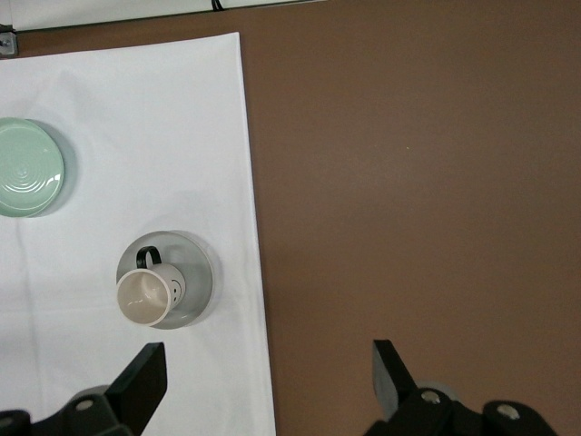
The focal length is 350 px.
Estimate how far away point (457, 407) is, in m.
0.10
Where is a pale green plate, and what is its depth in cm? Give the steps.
Pixel: (31, 159)
Edges: (32, 123), (32, 214)
Span in the image = 214 − 123 = 91 px
Physical span ≈ 17.3 cm
Depth = focal length × physical span / span in the image = 350 × 17.3 / 91 = 66.5 cm
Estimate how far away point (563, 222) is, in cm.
61.2
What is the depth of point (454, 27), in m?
0.61
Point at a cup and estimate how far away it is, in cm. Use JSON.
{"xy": [150, 291], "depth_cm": 66.3}
